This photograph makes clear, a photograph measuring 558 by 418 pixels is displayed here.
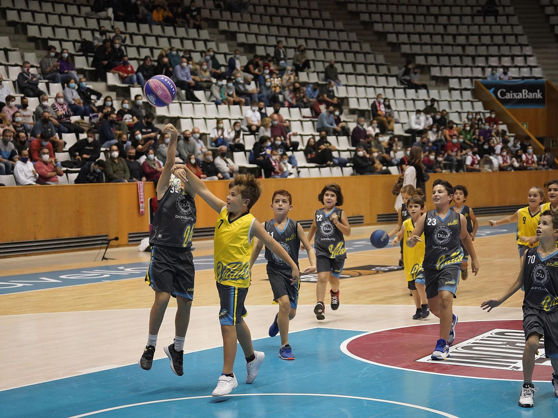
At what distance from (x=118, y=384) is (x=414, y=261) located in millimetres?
4604

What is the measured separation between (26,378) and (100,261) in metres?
9.38

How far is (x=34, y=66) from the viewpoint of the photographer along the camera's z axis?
20498 mm

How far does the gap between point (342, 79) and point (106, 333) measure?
71.1 ft

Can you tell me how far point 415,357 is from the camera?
7.17m

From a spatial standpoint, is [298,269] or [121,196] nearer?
[298,269]

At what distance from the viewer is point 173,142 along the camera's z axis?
6419mm

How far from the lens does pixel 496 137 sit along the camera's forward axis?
29021mm

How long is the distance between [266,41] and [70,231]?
46.1 feet

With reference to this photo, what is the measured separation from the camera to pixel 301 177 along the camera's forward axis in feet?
70.7

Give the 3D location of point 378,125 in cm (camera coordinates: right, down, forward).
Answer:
(348, -295, 2644)

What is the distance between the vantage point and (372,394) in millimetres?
5904

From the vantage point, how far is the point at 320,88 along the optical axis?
2640 cm

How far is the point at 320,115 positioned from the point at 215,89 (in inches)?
145

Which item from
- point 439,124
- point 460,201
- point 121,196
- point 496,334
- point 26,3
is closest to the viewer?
point 496,334

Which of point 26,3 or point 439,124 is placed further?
point 439,124

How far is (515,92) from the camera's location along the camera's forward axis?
109 ft

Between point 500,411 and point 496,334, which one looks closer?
point 500,411

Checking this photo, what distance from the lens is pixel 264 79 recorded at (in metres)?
24.7

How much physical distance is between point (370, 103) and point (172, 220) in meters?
22.4

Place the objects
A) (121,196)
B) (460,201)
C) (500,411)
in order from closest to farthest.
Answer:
(500,411) → (460,201) → (121,196)

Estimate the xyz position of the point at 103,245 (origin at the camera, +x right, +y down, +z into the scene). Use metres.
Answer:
(-4.15, 0.87, 17.71)

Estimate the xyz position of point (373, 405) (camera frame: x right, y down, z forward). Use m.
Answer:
(0.70, 1.46, 5.58)
